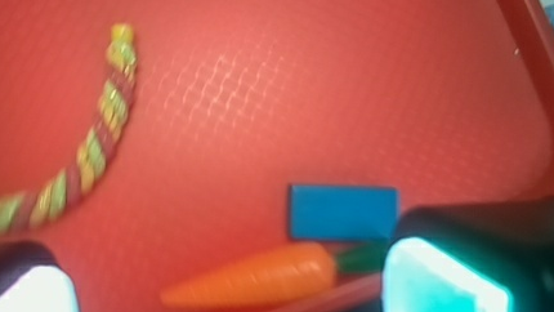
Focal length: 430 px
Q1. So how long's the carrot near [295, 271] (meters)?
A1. approximately 0.094 m

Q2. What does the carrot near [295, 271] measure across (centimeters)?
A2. approximately 2.4 cm

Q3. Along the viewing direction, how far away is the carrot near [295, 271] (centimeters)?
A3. approximately 22.4 cm

